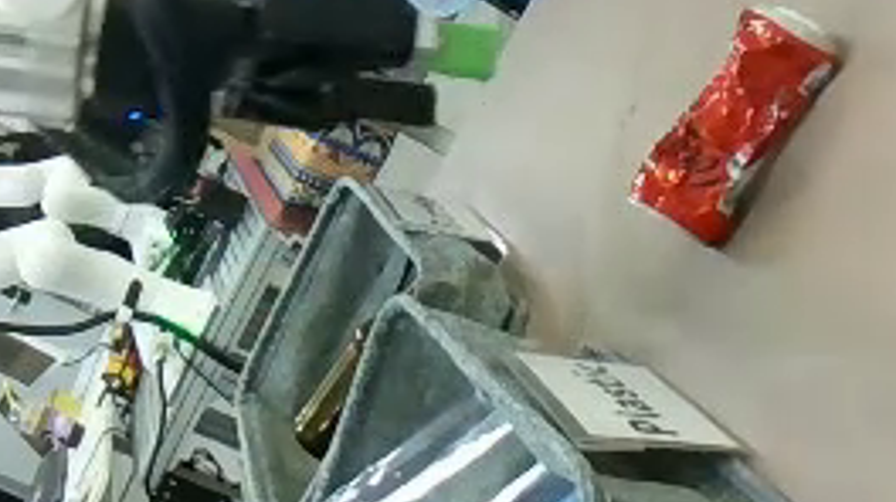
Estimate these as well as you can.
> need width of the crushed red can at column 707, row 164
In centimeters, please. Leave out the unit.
4.8
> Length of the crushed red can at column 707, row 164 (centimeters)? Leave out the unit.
12.0
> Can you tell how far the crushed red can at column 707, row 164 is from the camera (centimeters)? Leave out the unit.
60.6
